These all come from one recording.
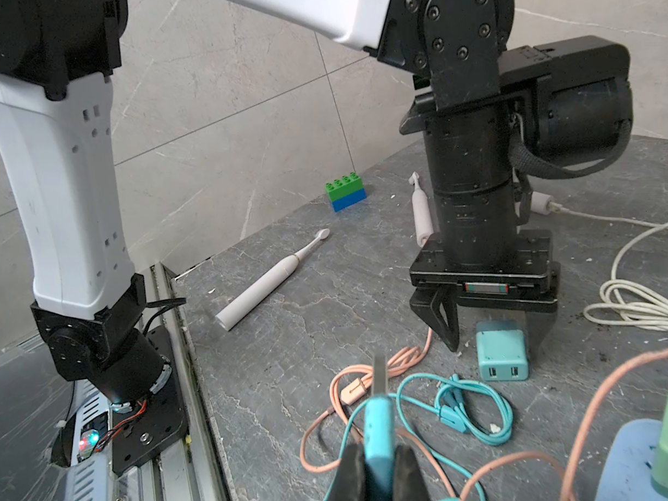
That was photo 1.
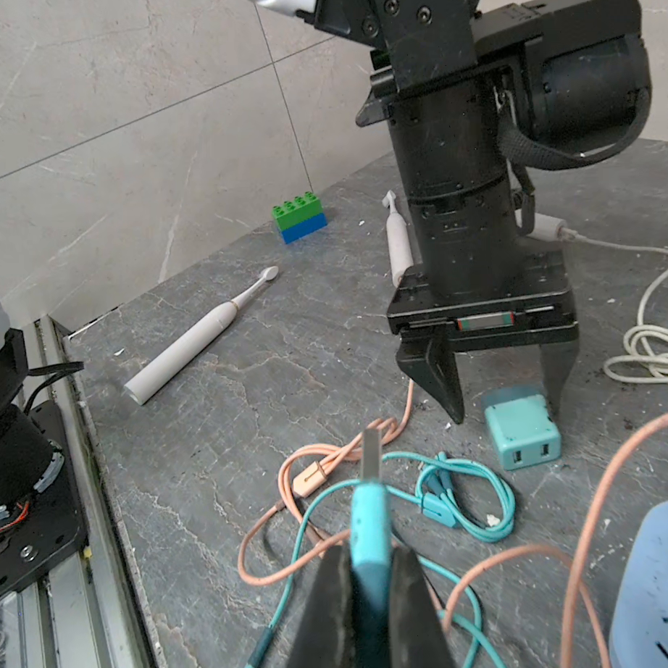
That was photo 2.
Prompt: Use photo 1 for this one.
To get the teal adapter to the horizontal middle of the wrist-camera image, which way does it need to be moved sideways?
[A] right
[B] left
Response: B

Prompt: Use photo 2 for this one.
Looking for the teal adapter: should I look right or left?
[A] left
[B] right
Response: B

